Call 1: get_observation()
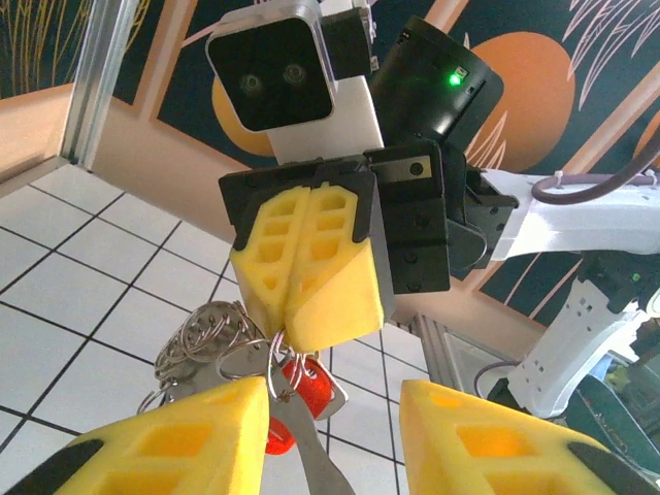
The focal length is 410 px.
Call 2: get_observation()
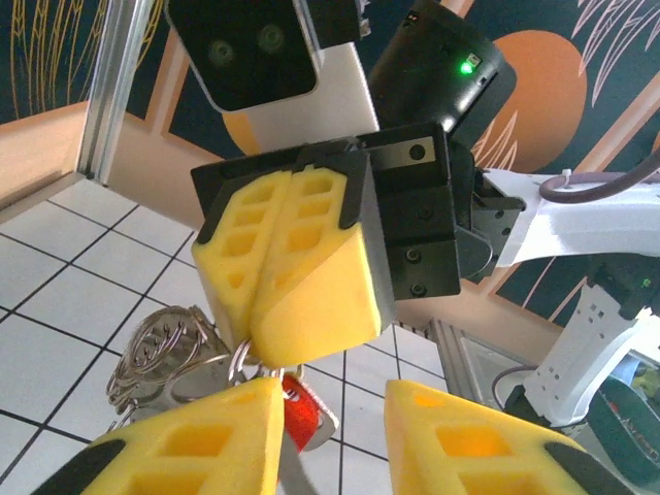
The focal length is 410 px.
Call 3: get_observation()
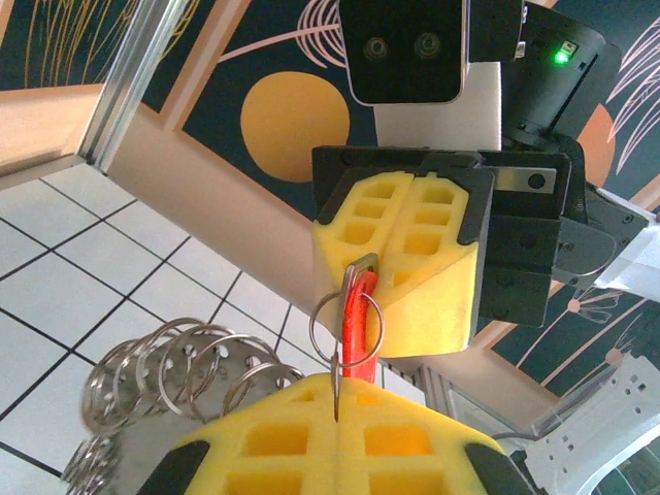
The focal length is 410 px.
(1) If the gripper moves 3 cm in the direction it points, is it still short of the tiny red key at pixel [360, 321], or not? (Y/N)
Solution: N
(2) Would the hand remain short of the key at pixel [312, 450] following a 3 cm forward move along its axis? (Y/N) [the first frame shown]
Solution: N
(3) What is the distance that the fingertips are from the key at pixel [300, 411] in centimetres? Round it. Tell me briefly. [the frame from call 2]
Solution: Roughly 2 cm.
